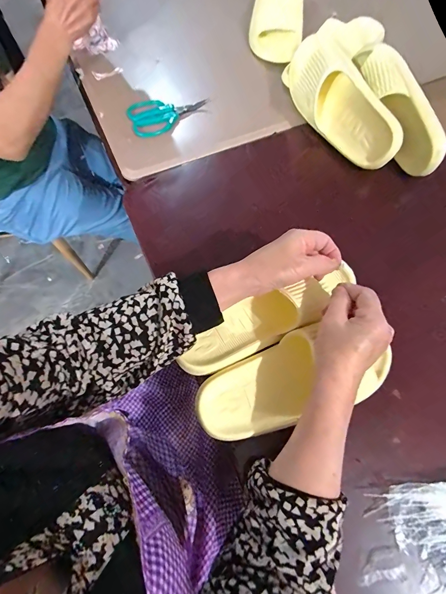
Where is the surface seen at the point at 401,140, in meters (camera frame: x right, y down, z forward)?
(0.284, -0.249, 0.490)

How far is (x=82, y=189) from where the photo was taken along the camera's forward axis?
88.4cm

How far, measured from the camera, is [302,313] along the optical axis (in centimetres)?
39.1

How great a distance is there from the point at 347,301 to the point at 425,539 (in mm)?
279

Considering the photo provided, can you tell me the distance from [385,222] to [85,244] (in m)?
1.19

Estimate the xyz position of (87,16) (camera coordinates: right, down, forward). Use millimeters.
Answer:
(-245, -507, 558)

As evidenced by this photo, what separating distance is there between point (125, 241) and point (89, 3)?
897 mm

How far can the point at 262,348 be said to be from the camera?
0.41 meters

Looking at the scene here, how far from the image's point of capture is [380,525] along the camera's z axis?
13.83 inches

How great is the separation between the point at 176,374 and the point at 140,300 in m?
0.34

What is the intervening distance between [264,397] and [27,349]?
0.27 m

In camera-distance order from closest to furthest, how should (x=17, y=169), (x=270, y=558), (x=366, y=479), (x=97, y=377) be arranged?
(x=270, y=558), (x=97, y=377), (x=366, y=479), (x=17, y=169)

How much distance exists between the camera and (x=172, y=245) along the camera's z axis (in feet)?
1.74

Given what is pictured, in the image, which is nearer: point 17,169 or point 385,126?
point 385,126

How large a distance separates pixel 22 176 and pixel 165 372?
612 mm

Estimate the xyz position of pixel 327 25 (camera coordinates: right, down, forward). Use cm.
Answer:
(20.6, -53.5, 60.8)

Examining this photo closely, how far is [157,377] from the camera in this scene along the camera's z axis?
61.9 cm

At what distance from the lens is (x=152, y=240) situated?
0.53 m

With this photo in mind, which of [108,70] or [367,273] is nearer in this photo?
[367,273]

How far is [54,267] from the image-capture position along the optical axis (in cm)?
131.5

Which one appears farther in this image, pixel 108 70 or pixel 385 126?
pixel 108 70

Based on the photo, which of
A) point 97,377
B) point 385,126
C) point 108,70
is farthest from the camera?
point 108,70

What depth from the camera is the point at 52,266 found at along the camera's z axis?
1.31 metres
